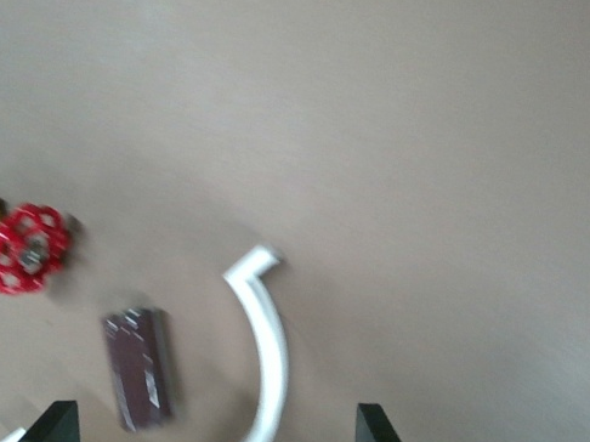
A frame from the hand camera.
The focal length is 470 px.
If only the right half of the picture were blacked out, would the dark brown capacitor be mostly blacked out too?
no
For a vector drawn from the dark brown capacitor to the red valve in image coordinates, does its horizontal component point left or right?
left
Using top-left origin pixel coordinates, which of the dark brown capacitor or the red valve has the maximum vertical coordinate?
the dark brown capacitor
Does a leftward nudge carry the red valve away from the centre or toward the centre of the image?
away from the centre
